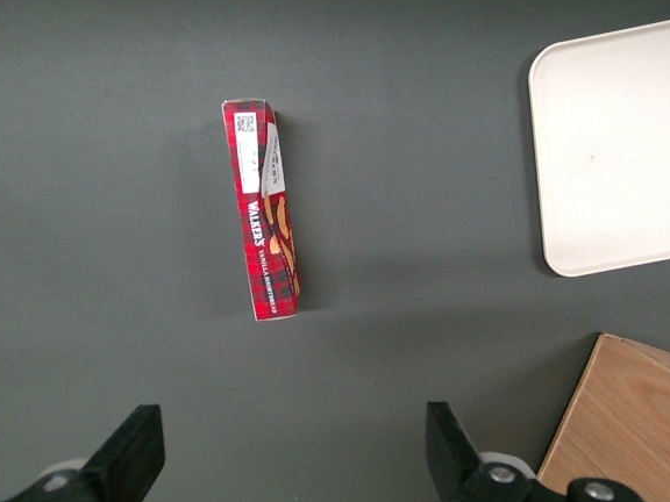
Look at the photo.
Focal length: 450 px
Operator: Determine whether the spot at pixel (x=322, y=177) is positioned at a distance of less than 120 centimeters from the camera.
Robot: yes
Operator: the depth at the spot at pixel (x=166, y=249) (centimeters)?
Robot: about 53.1 centimeters
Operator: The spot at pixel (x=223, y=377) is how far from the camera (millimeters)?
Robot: about 562 millimeters
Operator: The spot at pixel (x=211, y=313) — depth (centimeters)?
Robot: about 54.7 centimeters
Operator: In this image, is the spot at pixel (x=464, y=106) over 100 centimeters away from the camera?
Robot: no
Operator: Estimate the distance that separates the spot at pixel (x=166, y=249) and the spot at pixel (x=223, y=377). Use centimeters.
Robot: about 17.5 centimeters
